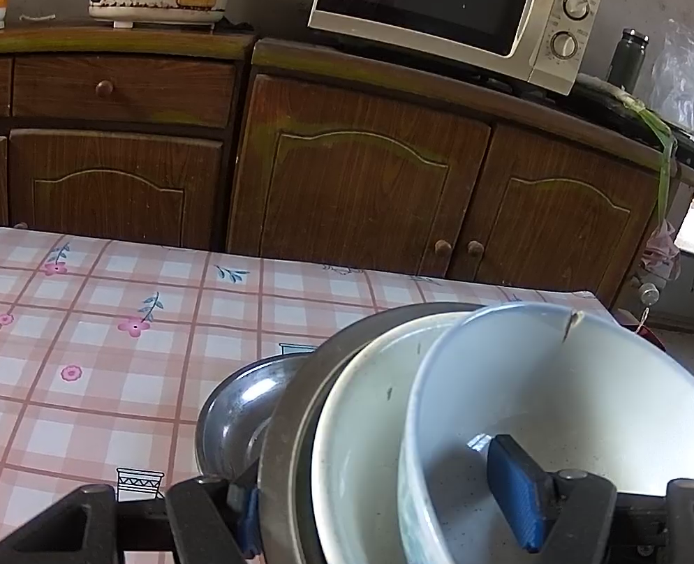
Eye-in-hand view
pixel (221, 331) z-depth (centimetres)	50
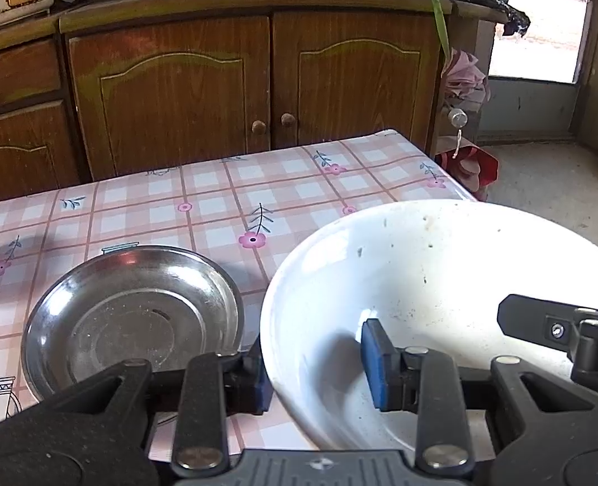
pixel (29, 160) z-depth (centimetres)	69
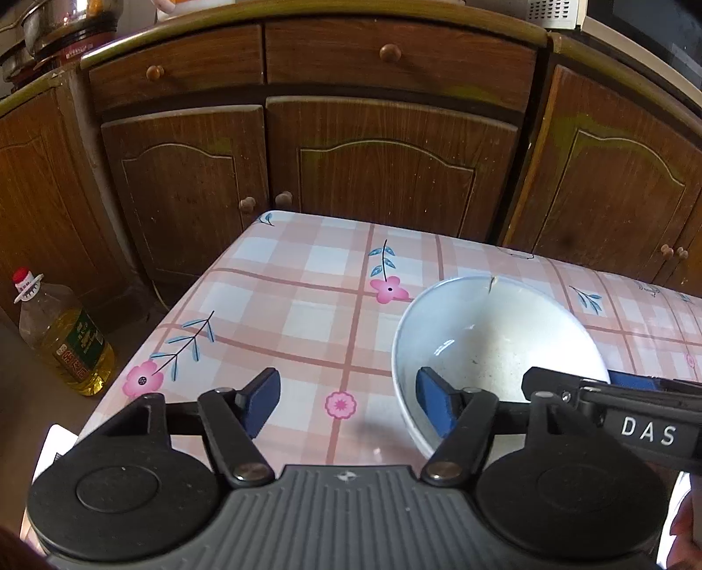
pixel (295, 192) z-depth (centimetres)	50
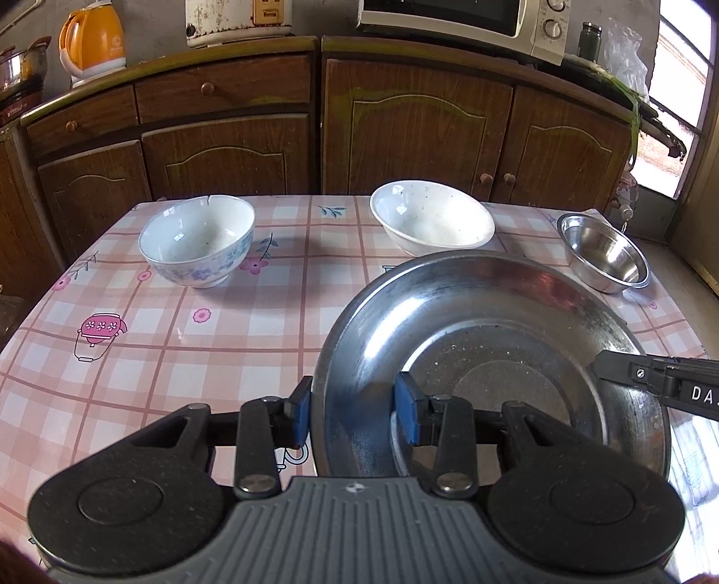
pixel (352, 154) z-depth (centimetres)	62
